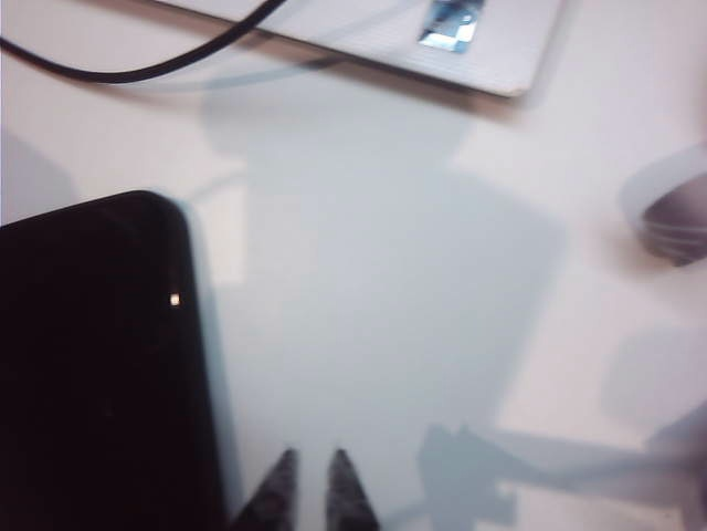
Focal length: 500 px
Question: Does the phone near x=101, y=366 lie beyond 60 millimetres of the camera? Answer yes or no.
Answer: Yes

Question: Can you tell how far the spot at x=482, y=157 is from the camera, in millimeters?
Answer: 150 millimetres

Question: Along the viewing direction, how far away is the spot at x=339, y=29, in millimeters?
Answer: 157 millimetres

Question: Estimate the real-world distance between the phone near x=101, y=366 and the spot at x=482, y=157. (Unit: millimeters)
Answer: 132 millimetres

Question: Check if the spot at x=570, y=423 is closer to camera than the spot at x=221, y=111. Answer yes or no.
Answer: Yes

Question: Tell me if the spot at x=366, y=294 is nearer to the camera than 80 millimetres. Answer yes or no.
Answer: No

